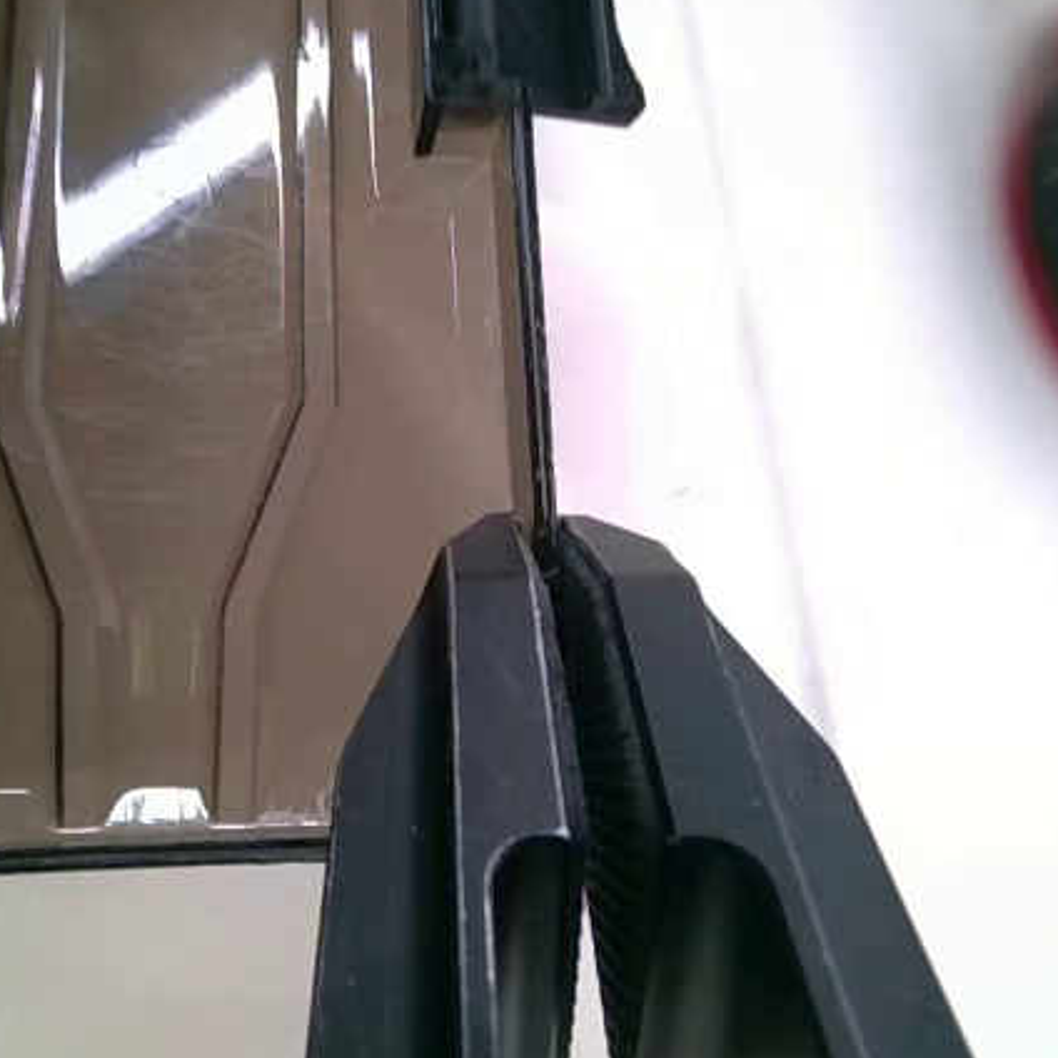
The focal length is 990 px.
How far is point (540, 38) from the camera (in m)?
0.109
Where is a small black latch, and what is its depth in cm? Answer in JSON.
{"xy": [522, 8], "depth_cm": 10.8}
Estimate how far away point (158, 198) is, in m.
0.124
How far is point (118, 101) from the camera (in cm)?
12.6
